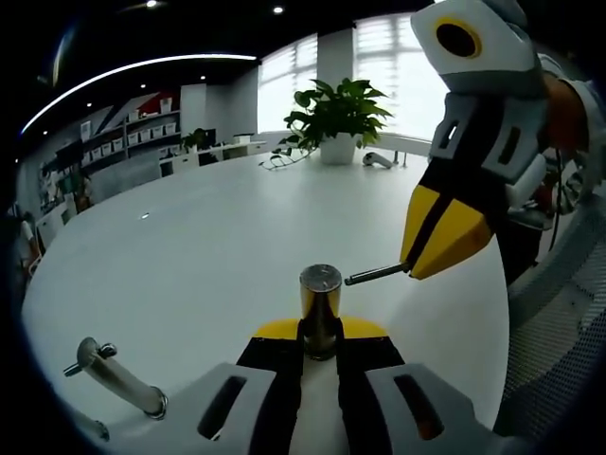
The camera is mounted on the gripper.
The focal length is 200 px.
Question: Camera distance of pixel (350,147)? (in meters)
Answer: Its depth is about 0.713 meters.

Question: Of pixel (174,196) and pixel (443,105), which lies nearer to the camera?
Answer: The nearer one is pixel (174,196).

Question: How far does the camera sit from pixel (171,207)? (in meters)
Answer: Roughly 0.361 meters from the viewpoint.

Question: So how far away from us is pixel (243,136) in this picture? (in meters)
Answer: Its depth is about 3.343 meters.

